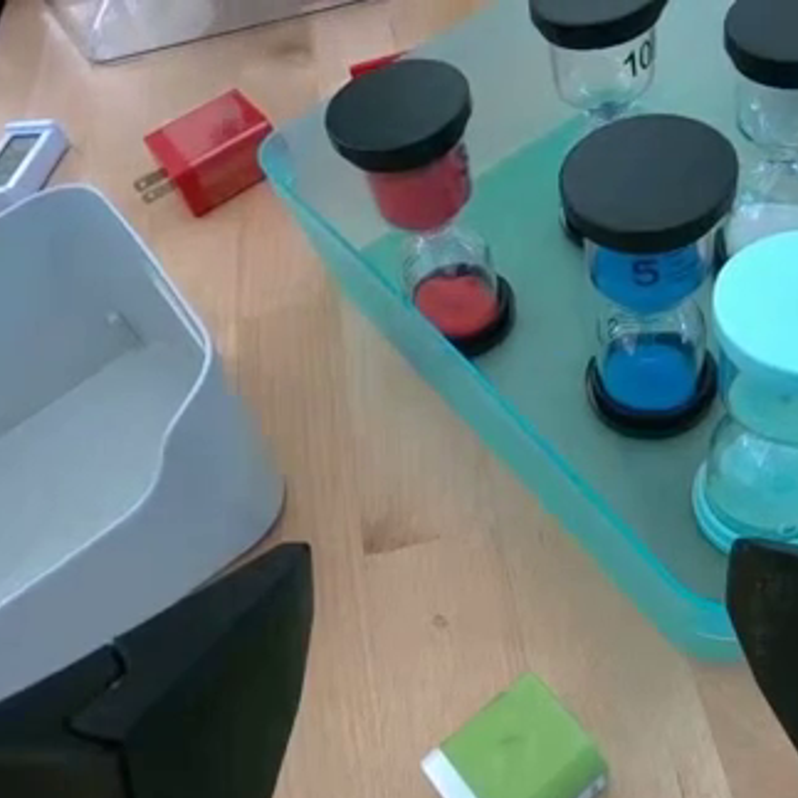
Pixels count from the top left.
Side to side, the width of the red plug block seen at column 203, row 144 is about fifty-six millimetres.
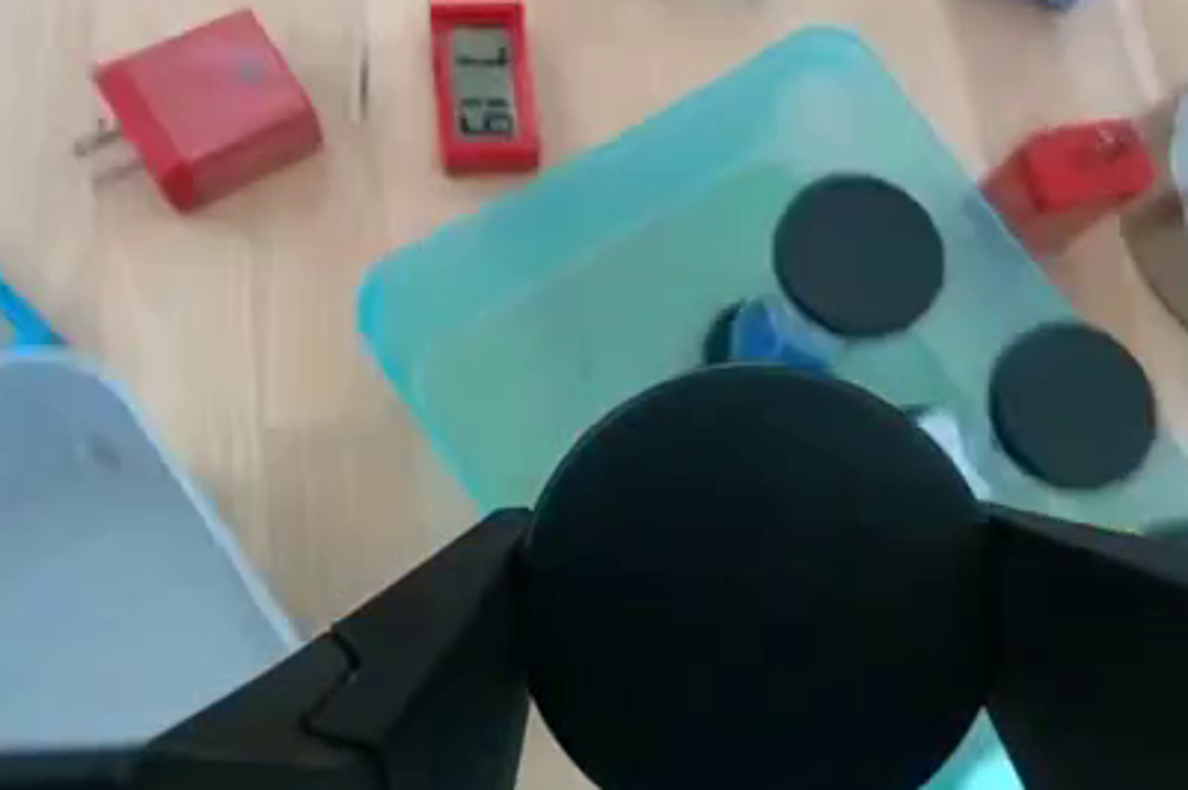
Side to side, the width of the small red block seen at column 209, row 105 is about fifty-four millimetres.
